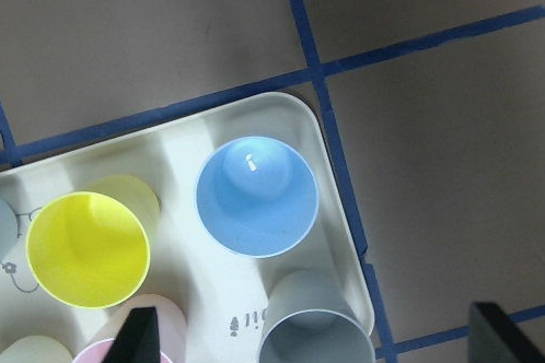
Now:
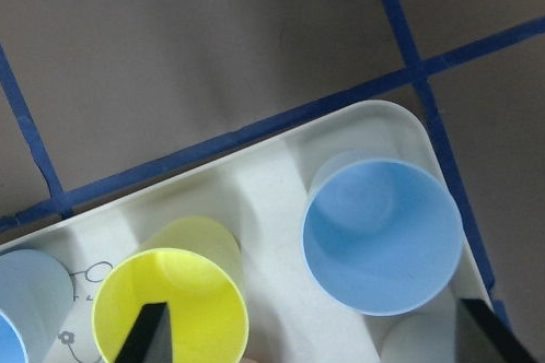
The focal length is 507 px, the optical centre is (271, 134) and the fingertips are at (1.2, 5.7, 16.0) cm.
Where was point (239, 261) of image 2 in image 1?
[155, 214]
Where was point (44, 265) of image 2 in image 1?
out of view
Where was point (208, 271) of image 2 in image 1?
[130, 220]
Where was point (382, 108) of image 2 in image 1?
[285, 99]
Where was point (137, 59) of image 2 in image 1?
[85, 41]
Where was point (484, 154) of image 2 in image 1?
[365, 145]
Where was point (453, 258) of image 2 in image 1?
[310, 220]
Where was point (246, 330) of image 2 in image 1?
[148, 264]
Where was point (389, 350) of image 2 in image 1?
[272, 294]
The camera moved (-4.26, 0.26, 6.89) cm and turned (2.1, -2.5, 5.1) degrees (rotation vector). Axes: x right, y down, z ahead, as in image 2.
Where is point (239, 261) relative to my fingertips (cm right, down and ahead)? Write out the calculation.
In image 1: (155, 214)
Lens distortion: small
With the camera's turn undone = (155, 214) rotated by (-2.1, 2.5, -5.1) degrees = (186, 241)
Disparity in x = 186 − 239 = -53 px
Pixels from centre = 186 − 271 = -85 px
Depth = (focal length × move right − pixels from centre × move ahead) / disparity = (507 × (-4.26) − (-85) × 6.89) / (-53) = (-2159.82 − (-585.65)) / (-53) = -1574.17 / (-53) = 29.7 cm
Right of the camera = (x − centre x) × depth / focal length = (239 − 271) × 29.7 / 507 = -1.9 cm
Down from the camera = (y − centre y) × depth / focal length = (261 − 134) × 29.7 / 507 = 7.4 cm
From the fingertips = (right, down, depth) − fingertips = (-1.9, 7.4, 29.7) − (1.2, 5.7, 16.0) = (-3.1, 1.7, 13.7) cm
Between the fingers? no
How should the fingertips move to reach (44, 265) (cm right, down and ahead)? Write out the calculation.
In image 1: out of view, so can't triangulate
Depth by eye ≈ 30.8 cm
Right of the camera = (x − centre x) × depth / focal length = (44 − 271) × 30.8 / 507 = -13.8 cm
Down from the camera = (y − centre y) × depth / focal length = (265 − 134) × 30.8 / 507 = 8.0 cm
From the fingertips = (right, down, depth) − fingertips = (-13.8, 8.0, 30.8) − (1.2, 5.7, 16.0) = (-15.0, 2.3, 14.8) cm
Between the fingers? no
